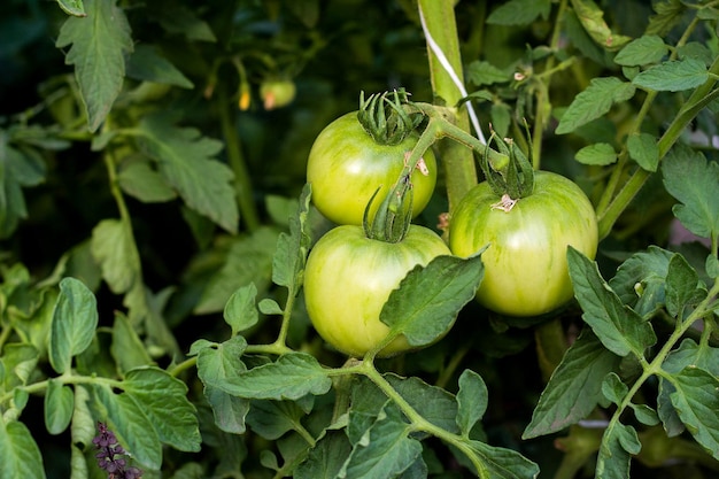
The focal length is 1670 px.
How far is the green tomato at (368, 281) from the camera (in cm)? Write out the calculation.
Edges: (426, 227), (333, 347)
True size ≈ 6.3 cm
Apparent size = √((426 - 333)² + (347 - 227)²) = 152 px
Depth = focal length · true size / apparent size = 1670 · 6.3 / 152 = 69.2 cm
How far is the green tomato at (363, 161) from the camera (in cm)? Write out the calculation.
Edges: (306, 168), (437, 168)
True size ≈ 5.6 cm
Apparent size = 437 - 306 = 131 px
Depth = focal length · true size / apparent size = 1670 · 5.6 / 131 = 71.4 cm
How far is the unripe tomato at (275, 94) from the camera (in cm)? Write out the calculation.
Edges: (259, 94), (295, 94)
True size ≈ 2.3 cm
Apparent size = 295 - 259 = 36 px
Depth = focal length · true size / apparent size = 1670 · 2.3 / 36 = 106.7 cm
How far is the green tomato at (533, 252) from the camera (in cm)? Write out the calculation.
Edges: (448, 241), (599, 241)
True size ≈ 6.4 cm
Apparent size = 599 - 448 = 151 px
Depth = focal length · true size / apparent size = 1670 · 6.4 / 151 = 70.8 cm
